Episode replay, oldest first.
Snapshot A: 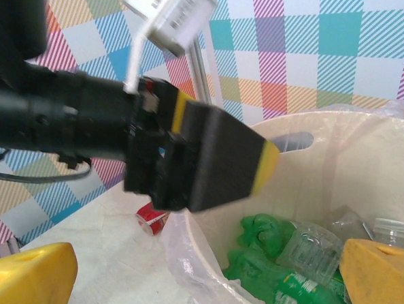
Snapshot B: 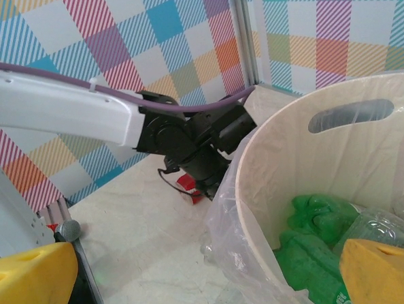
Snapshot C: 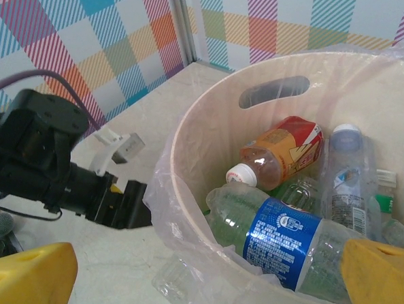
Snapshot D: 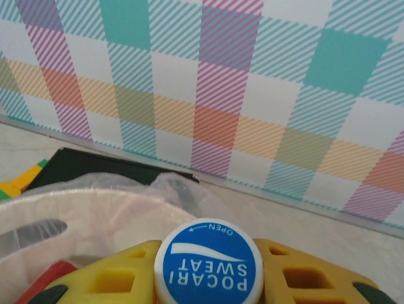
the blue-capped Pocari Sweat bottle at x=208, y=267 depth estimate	70 mm.
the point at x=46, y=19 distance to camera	487 mm.
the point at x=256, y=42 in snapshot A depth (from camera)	738 mm.
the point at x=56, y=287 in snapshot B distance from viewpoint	81 mm.
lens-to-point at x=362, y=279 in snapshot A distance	81 mm.
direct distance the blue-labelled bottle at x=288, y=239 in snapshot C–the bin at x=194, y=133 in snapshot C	141 mm.
